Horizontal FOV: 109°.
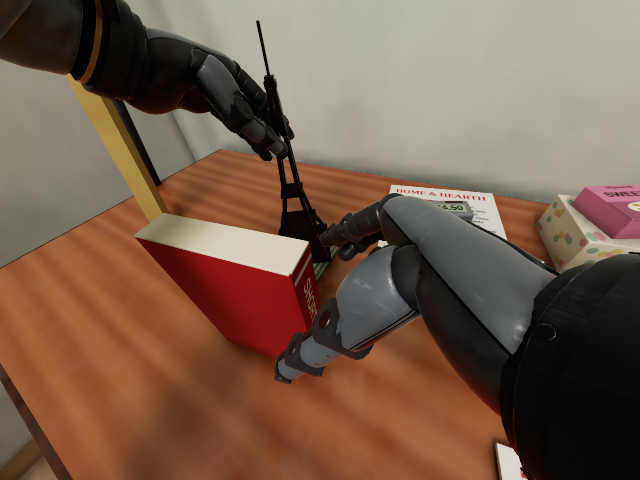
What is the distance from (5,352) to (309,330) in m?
0.542

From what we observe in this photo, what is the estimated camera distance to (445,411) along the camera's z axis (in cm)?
25.0

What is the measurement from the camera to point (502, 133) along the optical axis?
45.9 cm

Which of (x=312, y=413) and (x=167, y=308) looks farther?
(x=167, y=308)

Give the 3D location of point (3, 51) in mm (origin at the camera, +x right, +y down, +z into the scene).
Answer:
(-172, -102, 124)

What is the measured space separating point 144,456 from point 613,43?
31.96 inches

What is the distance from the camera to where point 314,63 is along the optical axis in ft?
1.784

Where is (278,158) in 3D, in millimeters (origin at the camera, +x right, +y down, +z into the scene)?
(-50, -99, 277)

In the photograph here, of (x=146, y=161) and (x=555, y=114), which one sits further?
(x=146, y=161)

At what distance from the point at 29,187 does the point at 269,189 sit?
68.6 cm

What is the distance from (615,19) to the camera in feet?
1.049

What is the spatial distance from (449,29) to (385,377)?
57.2cm

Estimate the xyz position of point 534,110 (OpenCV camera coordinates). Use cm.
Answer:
(39.1, -23.6, 41.6)

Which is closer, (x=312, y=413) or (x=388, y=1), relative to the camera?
(x=312, y=413)

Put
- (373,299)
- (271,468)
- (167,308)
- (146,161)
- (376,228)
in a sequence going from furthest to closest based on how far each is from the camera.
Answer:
(146,161) → (167,308) → (271,468) → (376,228) → (373,299)

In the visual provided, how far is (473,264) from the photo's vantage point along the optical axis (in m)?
0.063

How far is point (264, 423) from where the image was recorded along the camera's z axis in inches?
10.14

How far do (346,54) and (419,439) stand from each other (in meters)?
0.669

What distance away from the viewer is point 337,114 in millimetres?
596

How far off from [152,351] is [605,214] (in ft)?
2.185

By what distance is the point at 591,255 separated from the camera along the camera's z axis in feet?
1.054

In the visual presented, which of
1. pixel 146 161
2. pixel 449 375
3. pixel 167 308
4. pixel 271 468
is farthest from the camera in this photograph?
pixel 146 161

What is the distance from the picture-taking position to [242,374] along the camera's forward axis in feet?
0.972
